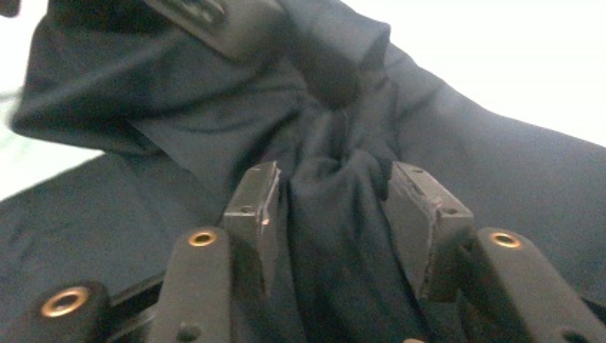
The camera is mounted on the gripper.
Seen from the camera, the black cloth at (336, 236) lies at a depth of 0.097m.
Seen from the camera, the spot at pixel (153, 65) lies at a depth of 0.138m.
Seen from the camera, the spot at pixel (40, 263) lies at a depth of 0.125m.
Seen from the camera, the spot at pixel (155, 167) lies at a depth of 0.149m.
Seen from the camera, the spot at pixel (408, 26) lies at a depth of 0.234m.
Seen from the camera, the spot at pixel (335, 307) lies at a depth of 0.091m.
